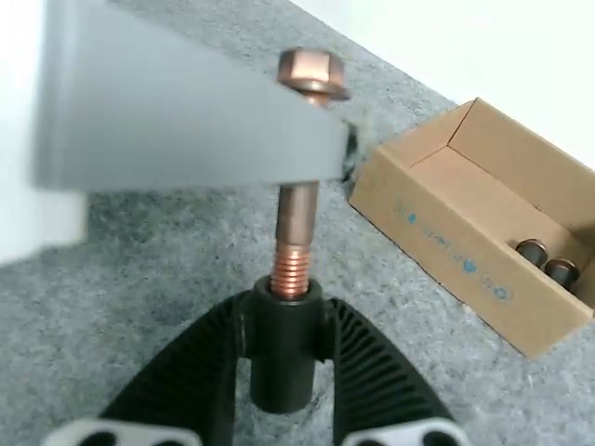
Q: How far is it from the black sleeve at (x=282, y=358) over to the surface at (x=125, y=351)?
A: Approximately 10.9 centimetres
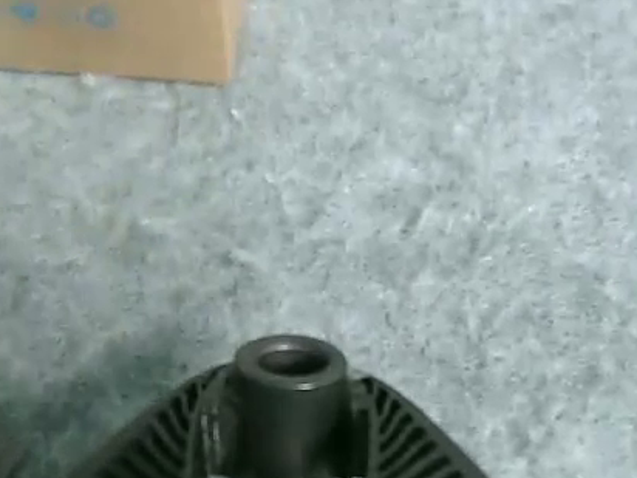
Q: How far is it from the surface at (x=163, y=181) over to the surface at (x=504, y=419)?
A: Approximately 11.9 centimetres
